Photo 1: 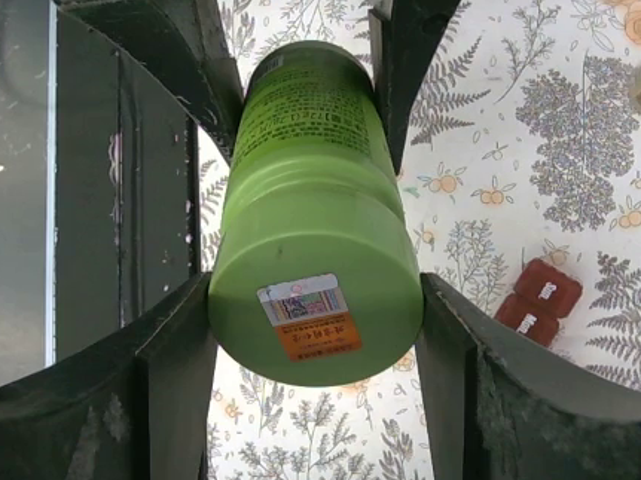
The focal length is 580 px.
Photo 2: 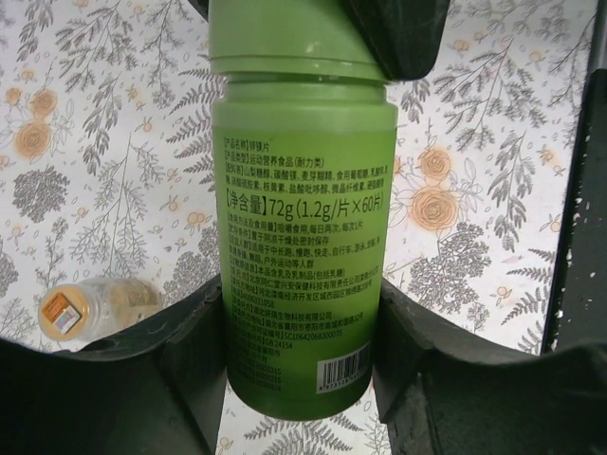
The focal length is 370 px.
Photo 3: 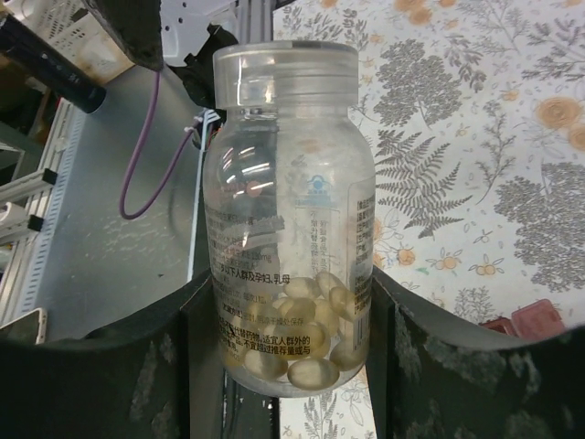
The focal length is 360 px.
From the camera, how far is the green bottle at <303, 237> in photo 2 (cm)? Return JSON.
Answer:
{"value_cm": 8.6}
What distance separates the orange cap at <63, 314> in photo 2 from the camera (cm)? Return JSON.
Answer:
{"value_cm": 25.3}
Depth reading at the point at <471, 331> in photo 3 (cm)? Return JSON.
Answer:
{"value_cm": 7.5}
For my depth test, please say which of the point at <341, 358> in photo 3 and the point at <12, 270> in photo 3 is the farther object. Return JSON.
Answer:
{"value": "point at <12, 270> in photo 3"}
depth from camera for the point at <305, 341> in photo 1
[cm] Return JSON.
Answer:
{"value_cm": 13.6}
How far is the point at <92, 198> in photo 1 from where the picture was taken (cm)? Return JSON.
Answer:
{"value_cm": 48.3}
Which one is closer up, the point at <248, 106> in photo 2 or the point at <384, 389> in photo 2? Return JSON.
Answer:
{"value": "point at <248, 106> in photo 2"}
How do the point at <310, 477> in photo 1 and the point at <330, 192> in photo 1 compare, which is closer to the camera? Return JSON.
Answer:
{"value": "point at <330, 192> in photo 1"}
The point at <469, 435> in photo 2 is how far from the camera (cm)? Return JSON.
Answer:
{"value_cm": 6.1}
